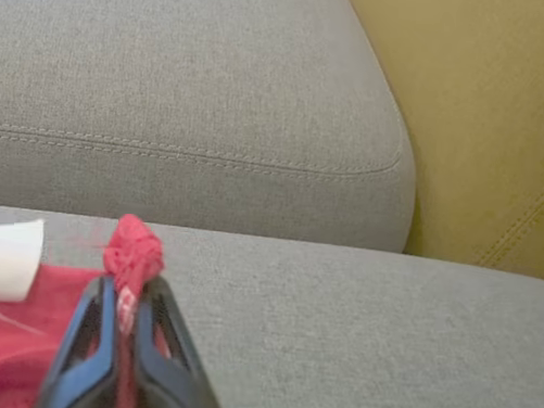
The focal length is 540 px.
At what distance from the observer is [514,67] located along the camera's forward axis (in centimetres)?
42.7

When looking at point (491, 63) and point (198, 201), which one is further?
point (491, 63)

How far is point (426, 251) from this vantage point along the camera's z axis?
47.4 centimetres

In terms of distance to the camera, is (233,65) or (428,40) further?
(428,40)

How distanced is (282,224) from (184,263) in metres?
0.147

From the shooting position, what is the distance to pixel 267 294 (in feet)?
0.849

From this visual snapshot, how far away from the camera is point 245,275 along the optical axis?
10.54 inches

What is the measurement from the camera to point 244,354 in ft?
0.723

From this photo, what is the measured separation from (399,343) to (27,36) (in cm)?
32.2

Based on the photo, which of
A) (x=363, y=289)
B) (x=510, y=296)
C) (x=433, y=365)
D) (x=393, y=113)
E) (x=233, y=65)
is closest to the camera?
(x=433, y=365)

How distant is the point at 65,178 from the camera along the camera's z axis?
1.144 ft

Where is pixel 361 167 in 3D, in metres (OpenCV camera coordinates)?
(0.061, -0.026, 0.423)

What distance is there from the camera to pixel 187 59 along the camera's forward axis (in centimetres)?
41.0

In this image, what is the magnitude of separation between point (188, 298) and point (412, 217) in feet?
0.956

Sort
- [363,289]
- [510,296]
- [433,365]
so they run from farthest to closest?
[510,296], [363,289], [433,365]

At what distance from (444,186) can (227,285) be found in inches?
10.46

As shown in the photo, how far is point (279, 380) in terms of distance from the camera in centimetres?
21.5

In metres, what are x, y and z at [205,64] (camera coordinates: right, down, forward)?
(-0.050, -0.105, 0.412)

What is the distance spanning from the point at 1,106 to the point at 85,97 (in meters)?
0.058

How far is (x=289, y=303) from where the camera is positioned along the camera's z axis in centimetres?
25.8

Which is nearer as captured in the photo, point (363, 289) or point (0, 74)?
point (363, 289)

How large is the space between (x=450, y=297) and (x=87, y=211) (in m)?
0.224

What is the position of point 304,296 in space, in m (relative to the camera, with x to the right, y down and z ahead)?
(0.015, 0.044, 0.266)
